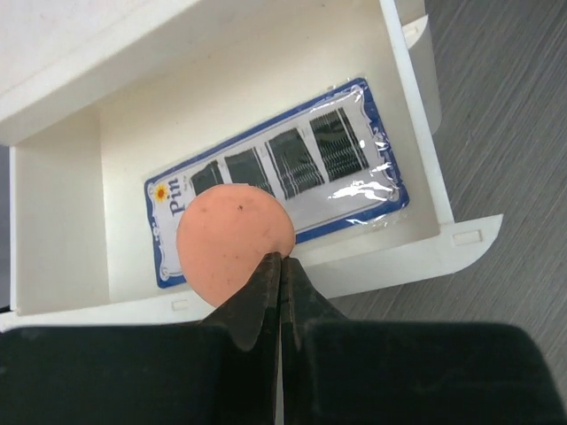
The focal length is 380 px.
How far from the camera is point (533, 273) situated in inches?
11.84

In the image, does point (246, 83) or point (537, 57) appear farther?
point (537, 57)

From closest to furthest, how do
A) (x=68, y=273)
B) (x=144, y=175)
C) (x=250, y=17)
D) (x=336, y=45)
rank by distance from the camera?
(x=250, y=17)
(x=336, y=45)
(x=68, y=273)
(x=144, y=175)

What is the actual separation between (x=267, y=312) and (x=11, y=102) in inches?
8.49

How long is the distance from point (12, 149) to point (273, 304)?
23.3cm

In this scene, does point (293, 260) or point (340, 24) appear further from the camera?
point (340, 24)

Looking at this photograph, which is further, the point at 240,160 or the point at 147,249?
the point at 147,249

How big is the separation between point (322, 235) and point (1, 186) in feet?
1.497

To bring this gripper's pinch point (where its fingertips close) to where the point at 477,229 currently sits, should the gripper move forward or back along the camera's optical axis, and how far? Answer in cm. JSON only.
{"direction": "back", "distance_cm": 2.1}

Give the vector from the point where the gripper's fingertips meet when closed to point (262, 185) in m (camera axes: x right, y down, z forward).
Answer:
(-0.011, -0.035, 0.083)

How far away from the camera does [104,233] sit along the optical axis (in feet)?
0.922

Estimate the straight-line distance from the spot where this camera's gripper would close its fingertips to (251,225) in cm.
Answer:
1.9

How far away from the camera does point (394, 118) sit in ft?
0.672

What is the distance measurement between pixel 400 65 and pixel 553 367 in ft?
0.899

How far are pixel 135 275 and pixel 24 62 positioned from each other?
15.0cm

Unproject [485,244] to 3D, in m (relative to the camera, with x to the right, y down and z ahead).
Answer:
(0.068, 0.011, 0.126)

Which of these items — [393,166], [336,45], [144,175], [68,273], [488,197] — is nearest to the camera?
[393,166]

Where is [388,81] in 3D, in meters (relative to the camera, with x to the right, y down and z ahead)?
(0.058, -0.072, 0.209)

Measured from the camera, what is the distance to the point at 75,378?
0.031m

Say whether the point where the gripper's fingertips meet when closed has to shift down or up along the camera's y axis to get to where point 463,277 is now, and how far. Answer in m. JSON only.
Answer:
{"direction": "down", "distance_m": 0.036}

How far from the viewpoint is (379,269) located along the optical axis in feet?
0.454

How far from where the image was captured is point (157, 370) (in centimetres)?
3.1

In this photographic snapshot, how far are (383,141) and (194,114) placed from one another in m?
0.133

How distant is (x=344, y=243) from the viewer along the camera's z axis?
207 millimetres

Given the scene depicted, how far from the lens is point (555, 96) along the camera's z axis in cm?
31.6

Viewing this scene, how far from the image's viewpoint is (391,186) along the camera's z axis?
0.660 ft

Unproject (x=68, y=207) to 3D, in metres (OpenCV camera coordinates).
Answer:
(-0.148, -0.003, 0.263)
